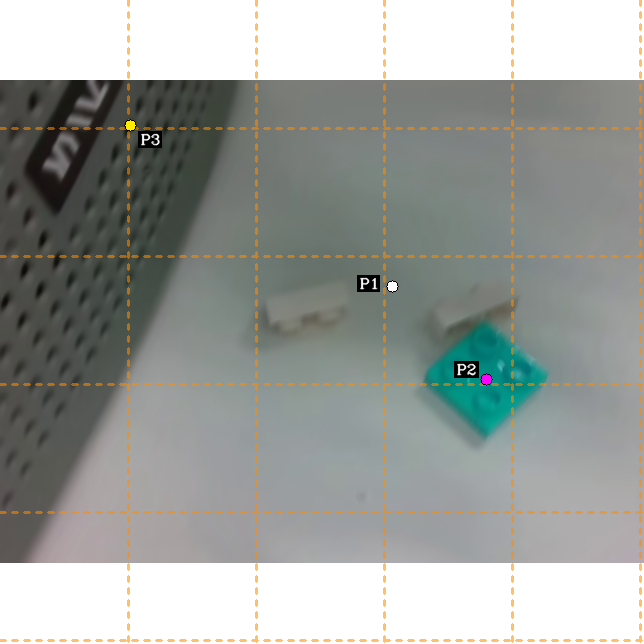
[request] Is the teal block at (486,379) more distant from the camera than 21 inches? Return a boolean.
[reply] False
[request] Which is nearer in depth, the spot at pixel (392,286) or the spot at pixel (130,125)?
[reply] The spot at pixel (392,286) and the spot at pixel (130,125) differ in depth, and the closer of them is the spot at pixel (130,125).
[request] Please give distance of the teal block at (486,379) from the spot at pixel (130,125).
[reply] A straight line from the teal block at (486,379) to the spot at pixel (130,125) would be 5.9 inches long.
